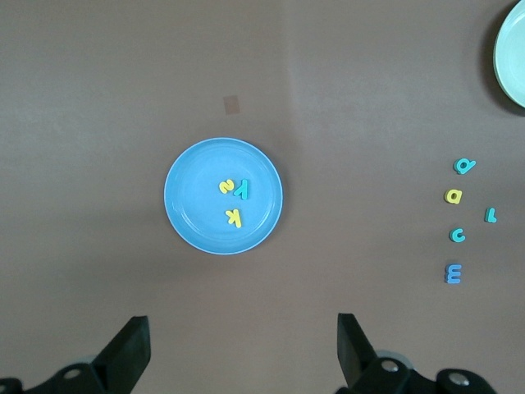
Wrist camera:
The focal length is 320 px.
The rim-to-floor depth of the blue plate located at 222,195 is 1.8 cm.
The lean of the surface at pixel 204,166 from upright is 82°.
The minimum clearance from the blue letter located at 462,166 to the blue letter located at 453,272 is 16.5 cm.
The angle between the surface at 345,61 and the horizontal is 0°.
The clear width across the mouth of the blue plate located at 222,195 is 18.7 cm.
